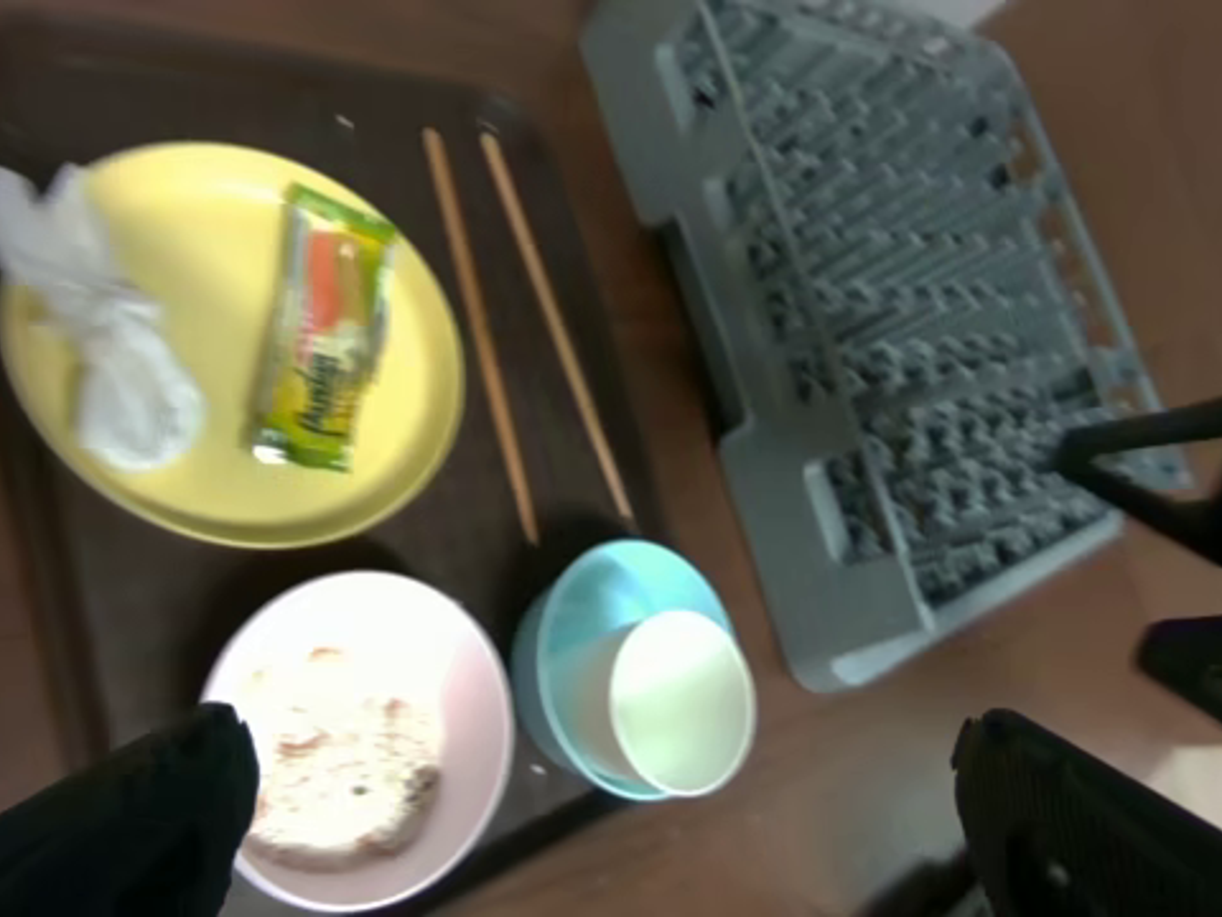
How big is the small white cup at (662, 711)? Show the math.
Actual size: about 7.1 cm
Endpoints: (659, 615), (666, 791)
Apparent size = sqrt((666 - 659)^2 + (791 - 615)^2) = 176 px
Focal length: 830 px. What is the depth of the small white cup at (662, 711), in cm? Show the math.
Depth = focal length * actual size / apparent size = 830 * 7.1 / 176 = 33.5 cm
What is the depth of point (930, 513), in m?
0.640
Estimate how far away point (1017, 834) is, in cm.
8.0
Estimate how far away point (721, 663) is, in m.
0.369
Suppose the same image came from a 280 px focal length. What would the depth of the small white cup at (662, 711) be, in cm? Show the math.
Depth = focal length * actual size / apparent size = 280 * 7.1 / 176 = 11.3 cm
